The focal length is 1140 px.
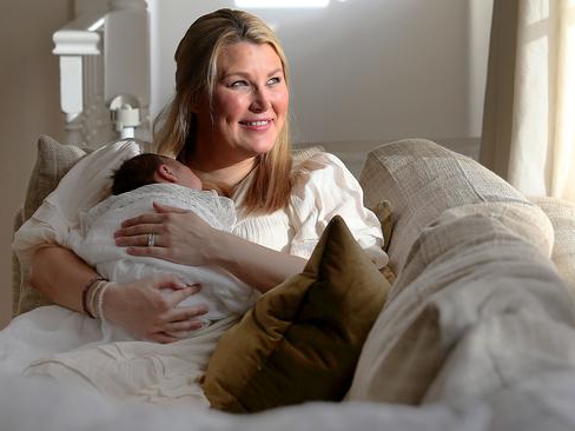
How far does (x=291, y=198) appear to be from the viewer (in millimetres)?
2432

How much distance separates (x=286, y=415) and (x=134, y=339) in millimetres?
1252

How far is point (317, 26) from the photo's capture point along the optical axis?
390cm

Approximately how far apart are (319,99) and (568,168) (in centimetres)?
132

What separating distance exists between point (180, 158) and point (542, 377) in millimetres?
1810

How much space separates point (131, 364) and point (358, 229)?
2.01ft

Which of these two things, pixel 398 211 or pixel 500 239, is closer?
pixel 500 239

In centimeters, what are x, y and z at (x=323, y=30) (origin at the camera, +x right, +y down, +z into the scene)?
(12, -63, 390)

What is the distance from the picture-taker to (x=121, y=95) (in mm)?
3552

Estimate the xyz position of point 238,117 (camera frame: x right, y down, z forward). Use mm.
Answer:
(-109, -220, 2551)

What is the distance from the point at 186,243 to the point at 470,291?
3.70ft

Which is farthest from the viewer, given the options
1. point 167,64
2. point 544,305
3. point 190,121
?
point 167,64

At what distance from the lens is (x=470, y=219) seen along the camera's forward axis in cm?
156

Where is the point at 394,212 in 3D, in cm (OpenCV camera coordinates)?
(23, -1, 251)

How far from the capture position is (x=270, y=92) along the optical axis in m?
2.56

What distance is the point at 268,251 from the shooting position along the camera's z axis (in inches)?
86.6

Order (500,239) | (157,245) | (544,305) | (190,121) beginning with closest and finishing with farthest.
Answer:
1. (544,305)
2. (500,239)
3. (157,245)
4. (190,121)

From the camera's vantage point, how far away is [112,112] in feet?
11.5

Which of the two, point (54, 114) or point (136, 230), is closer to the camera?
point (136, 230)

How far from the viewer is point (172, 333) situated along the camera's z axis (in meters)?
2.11

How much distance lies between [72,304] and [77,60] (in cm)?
164

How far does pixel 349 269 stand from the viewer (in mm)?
1724

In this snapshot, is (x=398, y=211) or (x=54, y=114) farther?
(x=54, y=114)
